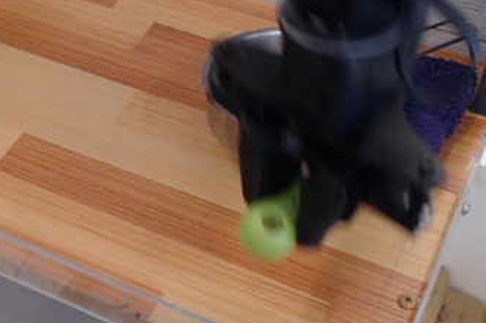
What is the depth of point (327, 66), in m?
0.295
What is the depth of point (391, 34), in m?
0.282
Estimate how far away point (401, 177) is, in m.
0.303
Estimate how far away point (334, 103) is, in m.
0.302
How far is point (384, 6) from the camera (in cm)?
27.9
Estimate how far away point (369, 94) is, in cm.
31.2
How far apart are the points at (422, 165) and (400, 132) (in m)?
0.016
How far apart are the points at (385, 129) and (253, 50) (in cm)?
6.1
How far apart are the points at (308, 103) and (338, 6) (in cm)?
4.6
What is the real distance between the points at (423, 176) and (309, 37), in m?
0.064
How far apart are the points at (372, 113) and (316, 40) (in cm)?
5.4
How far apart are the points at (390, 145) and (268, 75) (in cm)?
5.3
